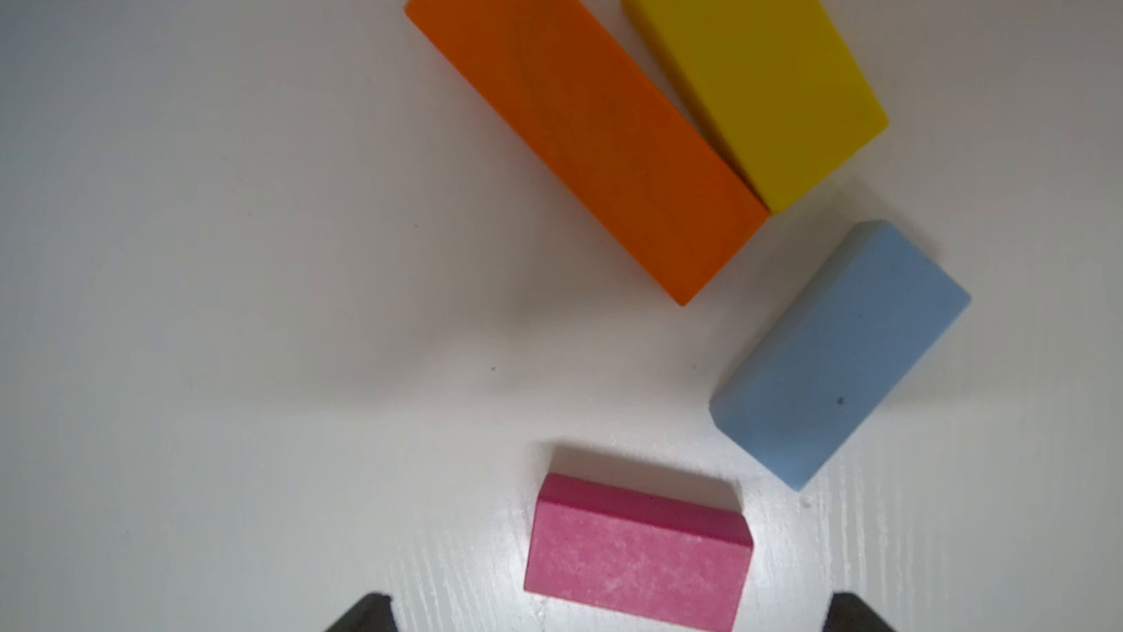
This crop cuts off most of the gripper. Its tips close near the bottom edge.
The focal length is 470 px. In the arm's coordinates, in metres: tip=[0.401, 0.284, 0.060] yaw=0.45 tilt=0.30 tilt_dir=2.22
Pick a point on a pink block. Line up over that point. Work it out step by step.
Pink block: at (630, 552)
Spot straight below the gripper: (610, 541)
Offset right in the picture ≈ 0.005 m
Offset up in the picture ≈ -0.003 m
Picture right, in the arm's axes = (cos(yaw), sin(yaw)) = (cos(0.45), sin(0.45)) = (0.900, 0.435)
Picture up, in the arm's axes = (-sin(yaw), cos(yaw)) = (-0.435, 0.900)
Move = offset right × picture right + offset up × picture up = 0.005 × (0.900, 0.435) + (-0.003) × (-0.435, 0.900) = (0.006, -0.001) m
Goal = tip + move = (0.401, 0.284) + (0.006, -0.001) = (0.407, 0.283) m
Distance to move = √(0.006² + (-0.001)²) = 0.006 m
Already lined up (within 0.02 m)? 0.006 < 0.02, so yes
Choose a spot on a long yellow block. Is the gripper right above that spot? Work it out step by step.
Long yellow block: at (728, 15)
Spot straight below the gripper: (610, 541)
Offset right in the picture ≈ 0.026 m
Offset up in the picture ≈ 0.123 m
Picture right, in the arm's axes = (cos(yaw), sin(yaw)) = (cos(0.45), sin(0.45)) = (0.900, 0.435)
Picture up, in the arm's axes = (-sin(yaw), cos(yaw)) = (-0.435, 0.900)
Move = offset right × picture right + offset up × picture up = 0.026 × (0.900, 0.435) + 0.123 × (-0.435, 0.900) = (-0.030, 0.122) m
Goal = tip + move = (0.401, 0.284) + (-0.030, 0.122) = (0.371, 0.406) m
Distance to move = √((-0.030)² + 0.122²) = 0.126 m
Lined up (within 0.02 m)? 0.126 ≥ 0.02, so no
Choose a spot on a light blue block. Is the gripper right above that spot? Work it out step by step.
Light blue block: at (880, 301)
Spot straight below the gripper: (610, 541)
Offset right in the picture ≈ 0.068 m
Offset up in the picture ≈ 0.062 m
Picture right, in the arm's axes = (cos(yaw), sin(yaw)) = (cos(0.45), sin(0.45)) = (0.900, 0.435)
Picture up, in the arm's axes = (-sin(yaw), cos(yaw)) = (-0.435, 0.900)
Move = offset right × picture right + offset up × picture up = 0.068 × (0.900, 0.435) + 0.062 × (-0.435, 0.900) = (0.034, 0.085) m
Goal = tip + move = (0.401, 0.284) + (0.034, 0.085) = (0.435, 0.369) m
Distance to move = √(0.034² + 0.085²) = 0.092 m
Lined up (within 0.02 m)? 0.092 ≥ 0.02, so no
